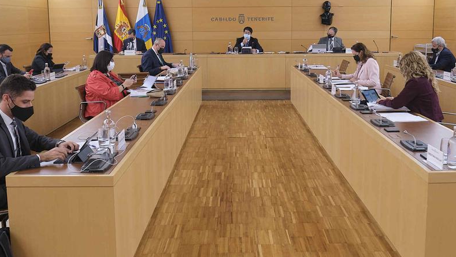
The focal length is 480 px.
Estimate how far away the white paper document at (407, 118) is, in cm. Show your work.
Opposite edges: (380, 114), (428, 120)
Physical span ≈ 42.8 cm
Span in pixels = √((428 − 380)² + (120 − 114)²) = 48 px
Depth = focal length × physical span / span in pixels = 480 × 42.8 / 48 = 428.0 cm
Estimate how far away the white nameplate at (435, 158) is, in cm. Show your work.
Opposite edges: (435, 147), (435, 169)
Physical span ≈ 12.8 cm
Span in pixels = 169 − 147 = 22 px
Depth = focal length × physical span / span in pixels = 480 × 12.8 / 22 = 279.3 cm
